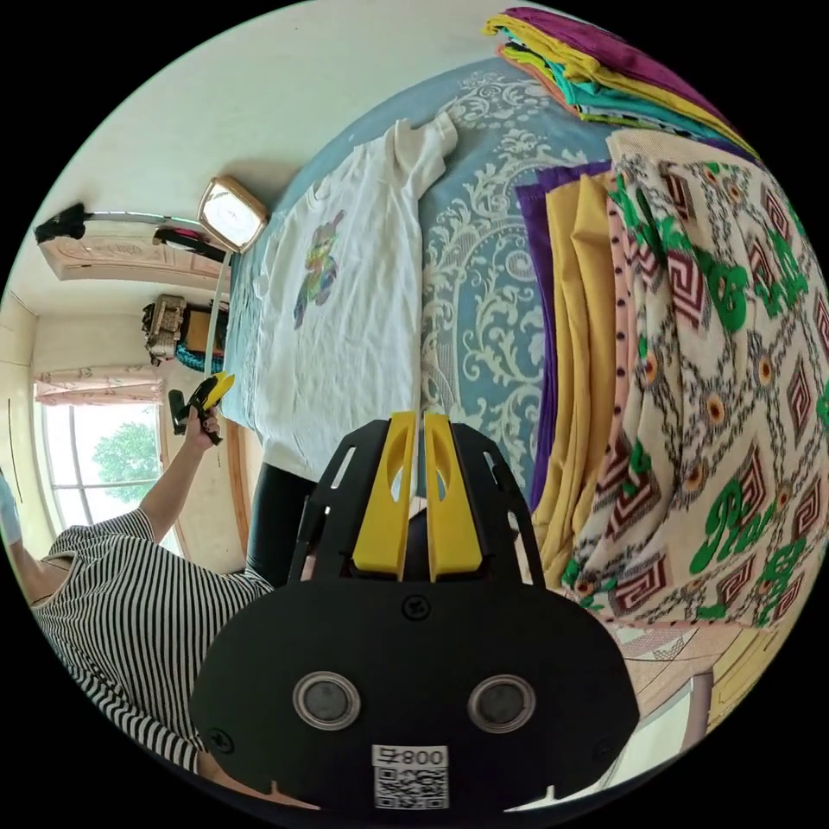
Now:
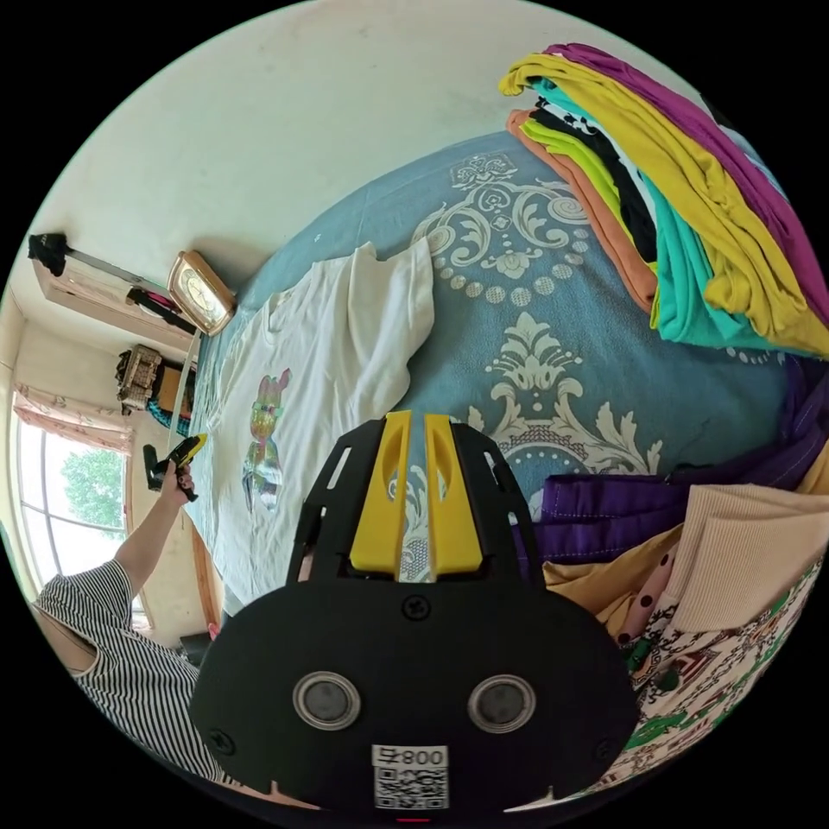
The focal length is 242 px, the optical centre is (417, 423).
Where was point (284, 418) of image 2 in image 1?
[340, 236]
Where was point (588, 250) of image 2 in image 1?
[549, 103]
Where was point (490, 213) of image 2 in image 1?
[488, 97]
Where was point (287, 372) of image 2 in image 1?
[341, 212]
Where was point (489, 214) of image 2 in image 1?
[487, 97]
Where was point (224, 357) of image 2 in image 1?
[263, 255]
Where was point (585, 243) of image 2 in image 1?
[548, 101]
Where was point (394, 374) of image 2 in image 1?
[434, 162]
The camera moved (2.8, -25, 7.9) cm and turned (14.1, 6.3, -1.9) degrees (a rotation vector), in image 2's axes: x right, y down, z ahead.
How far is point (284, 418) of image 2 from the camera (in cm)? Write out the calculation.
Match in image 1: (340, 236)
Lens distortion: too large to triangulate
Depth ≈ 34.1 cm
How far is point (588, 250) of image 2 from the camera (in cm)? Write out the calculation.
Match in image 1: (549, 103)
Lens distortion: too large to triangulate
Depth ≈ 15.6 cm
